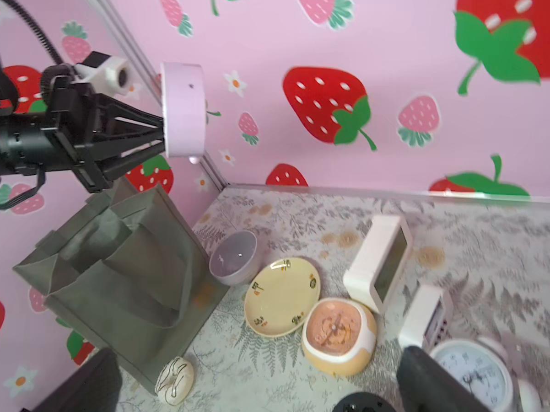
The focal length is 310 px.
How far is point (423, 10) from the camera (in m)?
0.419
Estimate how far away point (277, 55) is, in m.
0.602
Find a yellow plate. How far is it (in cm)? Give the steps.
Position in the image: (284, 288)
Opposite edges: (258, 334), (304, 259)
Size in pixels = √((304 − 258)² + (334 − 259)²) = 88 px
Actual size ≈ 15.2 cm
Depth = focal length × actual size ÷ size in pixels = 310 × 15.2 ÷ 88 = 53.5 cm
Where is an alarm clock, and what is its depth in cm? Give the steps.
Position in the image: (372, 276)
Opposite edges: (360, 302), (403, 216)
Size in pixels = √((403 − 360)² + (302 − 216)²) = 96 px
Actual size ≈ 14.3 cm
Depth = focal length × actual size ÷ size in pixels = 310 × 14.3 ÷ 96 = 46.2 cm
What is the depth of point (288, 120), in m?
0.699
